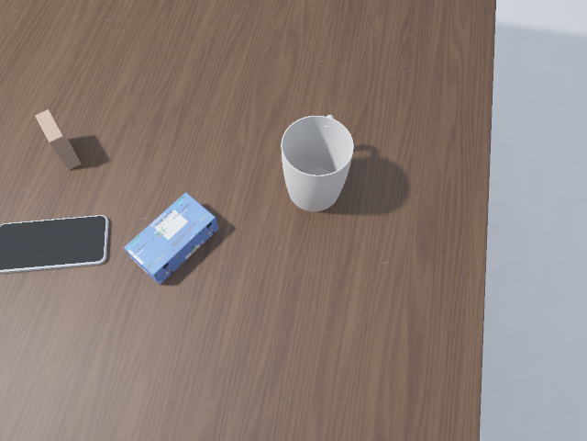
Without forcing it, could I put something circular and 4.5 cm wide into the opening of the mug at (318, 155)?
Yes
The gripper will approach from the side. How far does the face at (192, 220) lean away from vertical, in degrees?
90 degrees
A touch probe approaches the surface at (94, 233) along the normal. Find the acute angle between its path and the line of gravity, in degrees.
0 degrees
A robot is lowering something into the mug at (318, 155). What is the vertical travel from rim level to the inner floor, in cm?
10.9 cm
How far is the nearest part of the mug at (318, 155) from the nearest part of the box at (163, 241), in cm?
10.5 cm
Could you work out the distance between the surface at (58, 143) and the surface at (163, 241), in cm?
20.3 cm
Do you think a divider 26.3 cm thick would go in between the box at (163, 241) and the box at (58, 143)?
No
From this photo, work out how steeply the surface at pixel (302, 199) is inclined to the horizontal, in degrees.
83 degrees
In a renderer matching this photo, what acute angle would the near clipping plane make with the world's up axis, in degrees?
64 degrees
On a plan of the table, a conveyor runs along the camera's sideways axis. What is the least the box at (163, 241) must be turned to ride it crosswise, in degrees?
41 degrees
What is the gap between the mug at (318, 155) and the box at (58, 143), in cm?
29.8 cm
